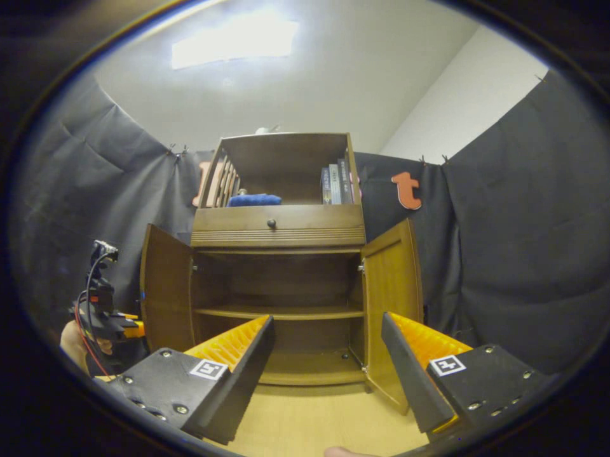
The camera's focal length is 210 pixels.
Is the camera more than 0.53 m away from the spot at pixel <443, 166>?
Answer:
Yes
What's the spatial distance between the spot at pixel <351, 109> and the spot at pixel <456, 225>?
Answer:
1.994 m
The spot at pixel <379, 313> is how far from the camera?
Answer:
0.448 m
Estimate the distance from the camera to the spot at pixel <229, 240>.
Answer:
0.595 m
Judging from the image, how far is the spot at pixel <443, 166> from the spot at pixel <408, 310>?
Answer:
1.441 m
